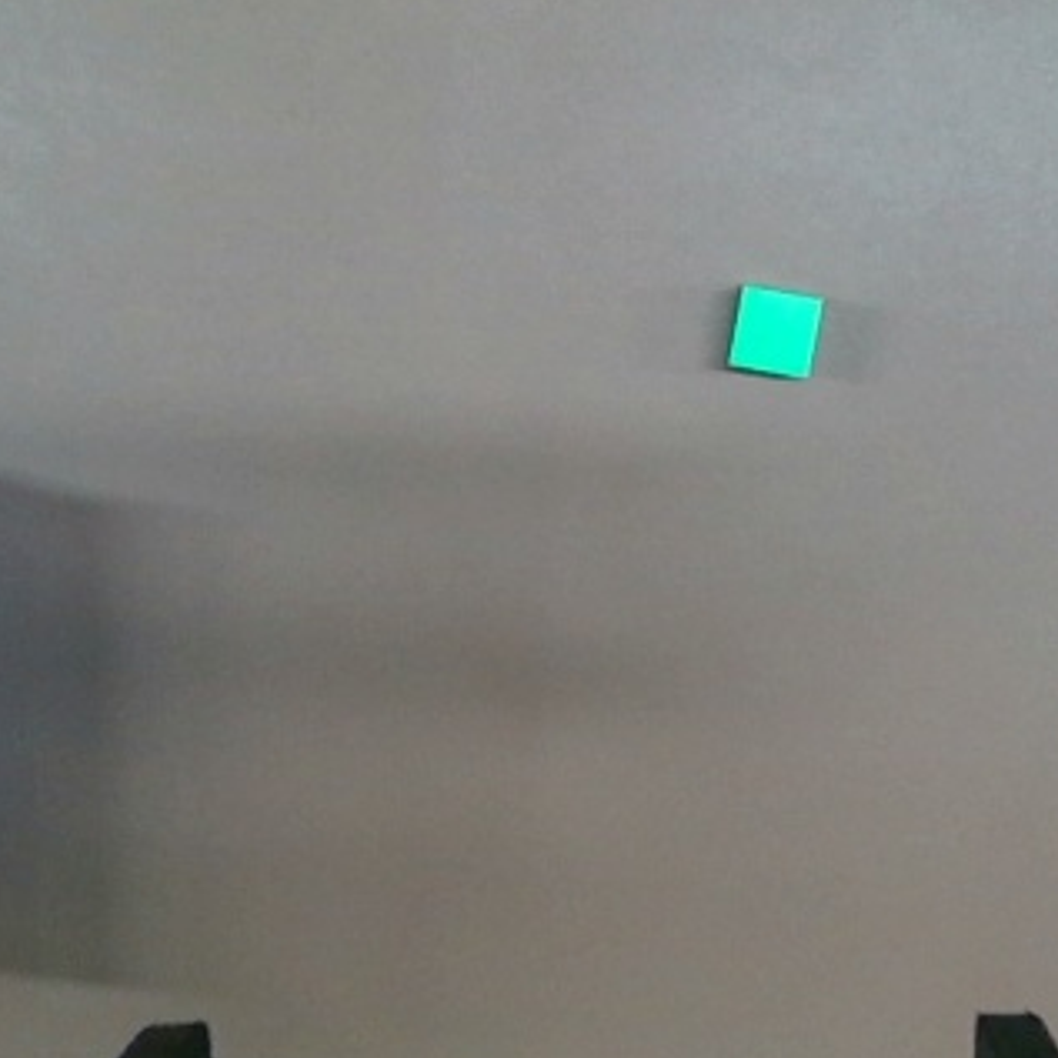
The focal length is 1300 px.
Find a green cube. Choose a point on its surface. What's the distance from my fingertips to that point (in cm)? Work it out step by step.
Where the fingertips would meet: pixel (597, 1039), depth ≈ 16.4 cm
Green cube: pixel (772, 332), depth ≈ 56.1 cm
Ahead = object depth − fingertip depth = 56.1 − 16.4 = 39.7 cm
Right of the fingertips ≈ 5.0 cm
Down from the fingertips ≈ -16.3 cm
Total distance = √(ahead² + right² + down²) = √(39.7² + 5.0² + (-16.3)²) = 43.2 cm
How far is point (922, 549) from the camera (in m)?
0.605
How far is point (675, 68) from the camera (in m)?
0.561
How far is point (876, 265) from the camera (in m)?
0.576
